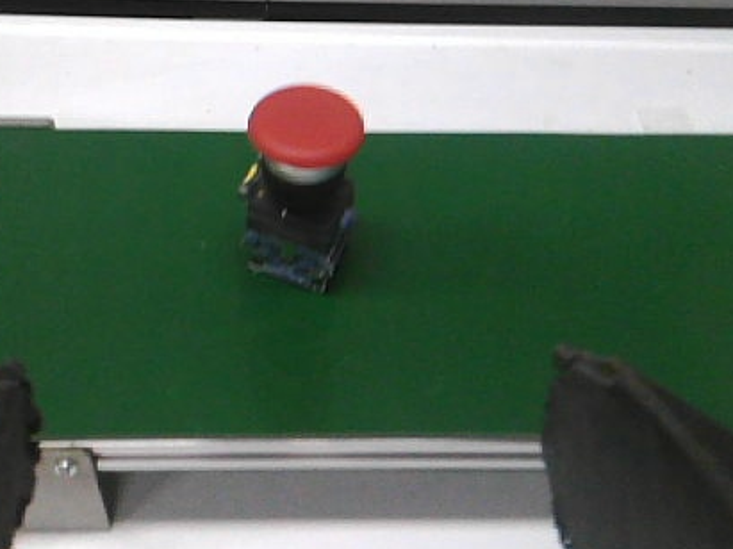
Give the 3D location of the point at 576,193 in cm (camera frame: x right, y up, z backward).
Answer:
(8.8, 3.4, -37.5)

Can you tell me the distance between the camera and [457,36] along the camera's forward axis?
53.9cm

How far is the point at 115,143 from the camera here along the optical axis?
365 millimetres

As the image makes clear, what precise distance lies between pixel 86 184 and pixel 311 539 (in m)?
0.167

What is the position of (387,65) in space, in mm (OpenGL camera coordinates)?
(13, 125, -517)

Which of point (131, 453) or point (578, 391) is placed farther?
point (131, 453)

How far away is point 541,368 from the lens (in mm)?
320

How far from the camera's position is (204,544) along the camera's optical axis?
1.101 feet

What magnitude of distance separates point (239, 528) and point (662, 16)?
0.419 m

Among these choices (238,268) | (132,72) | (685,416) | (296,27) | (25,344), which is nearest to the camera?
(685,416)

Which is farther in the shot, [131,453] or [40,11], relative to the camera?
[40,11]

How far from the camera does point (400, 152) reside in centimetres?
37.9

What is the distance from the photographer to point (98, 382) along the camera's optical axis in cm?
29.7

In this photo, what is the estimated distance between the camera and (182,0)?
52.5cm

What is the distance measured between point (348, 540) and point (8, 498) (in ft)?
0.840

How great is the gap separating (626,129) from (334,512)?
10.98 inches

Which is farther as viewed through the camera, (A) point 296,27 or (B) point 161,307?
(A) point 296,27

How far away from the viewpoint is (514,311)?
334 millimetres

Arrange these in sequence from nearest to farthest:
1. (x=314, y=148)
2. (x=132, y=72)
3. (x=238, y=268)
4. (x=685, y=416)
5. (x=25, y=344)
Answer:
(x=685, y=416) → (x=314, y=148) → (x=25, y=344) → (x=238, y=268) → (x=132, y=72)

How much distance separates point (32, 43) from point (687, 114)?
0.381m

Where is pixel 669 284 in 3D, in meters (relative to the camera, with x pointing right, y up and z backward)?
(0.116, -0.003, -0.351)

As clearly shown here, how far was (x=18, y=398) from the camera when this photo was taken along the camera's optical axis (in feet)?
0.335

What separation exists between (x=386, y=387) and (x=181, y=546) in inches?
4.07
